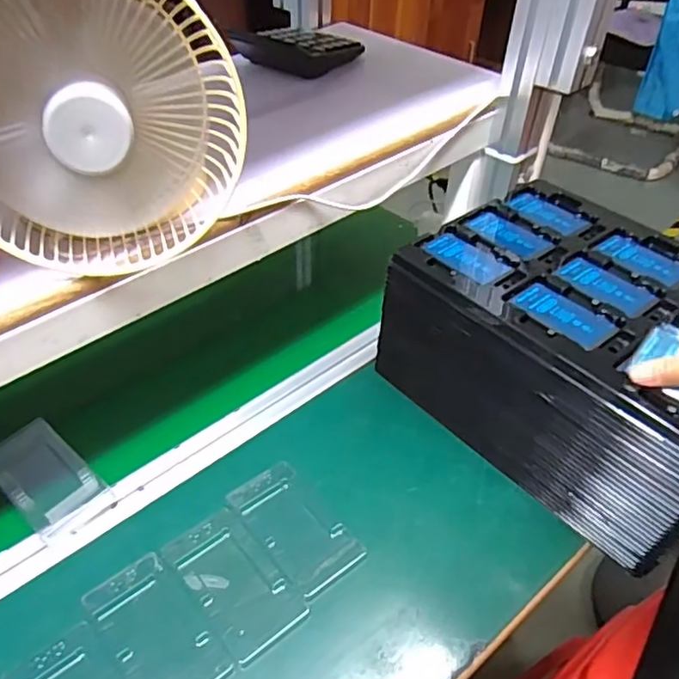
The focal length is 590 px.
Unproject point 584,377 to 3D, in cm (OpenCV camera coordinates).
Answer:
(19.5, 3.3, 48.8)

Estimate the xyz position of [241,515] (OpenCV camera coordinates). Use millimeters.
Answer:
(-92, 165, 532)

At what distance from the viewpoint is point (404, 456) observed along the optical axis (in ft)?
1.950

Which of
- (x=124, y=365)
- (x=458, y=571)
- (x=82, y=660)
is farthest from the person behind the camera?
(x=124, y=365)

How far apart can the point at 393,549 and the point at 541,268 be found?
29.6cm

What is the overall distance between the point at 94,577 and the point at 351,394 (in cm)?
33.4

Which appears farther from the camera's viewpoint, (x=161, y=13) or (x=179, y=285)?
(x=179, y=285)

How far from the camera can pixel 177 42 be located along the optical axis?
0.400m

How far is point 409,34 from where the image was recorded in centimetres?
254.7

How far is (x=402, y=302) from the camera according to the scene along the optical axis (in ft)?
2.011

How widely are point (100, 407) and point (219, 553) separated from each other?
41.0cm

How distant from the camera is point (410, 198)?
0.879m

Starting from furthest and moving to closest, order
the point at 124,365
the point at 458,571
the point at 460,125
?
1. the point at 124,365
2. the point at 460,125
3. the point at 458,571

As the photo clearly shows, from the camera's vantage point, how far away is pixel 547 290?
55.8 centimetres

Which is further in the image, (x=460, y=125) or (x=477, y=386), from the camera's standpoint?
(x=460, y=125)

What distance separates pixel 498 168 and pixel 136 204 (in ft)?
1.457

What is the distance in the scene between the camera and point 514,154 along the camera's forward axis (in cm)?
70.8

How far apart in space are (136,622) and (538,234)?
20.76 inches

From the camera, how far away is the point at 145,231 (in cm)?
46.7

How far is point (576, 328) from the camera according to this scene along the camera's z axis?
52.0 cm

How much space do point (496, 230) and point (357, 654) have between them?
426 millimetres

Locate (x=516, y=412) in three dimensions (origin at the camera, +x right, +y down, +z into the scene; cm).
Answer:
(16.2, 7.0, 55.4)

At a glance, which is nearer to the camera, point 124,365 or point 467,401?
point 467,401
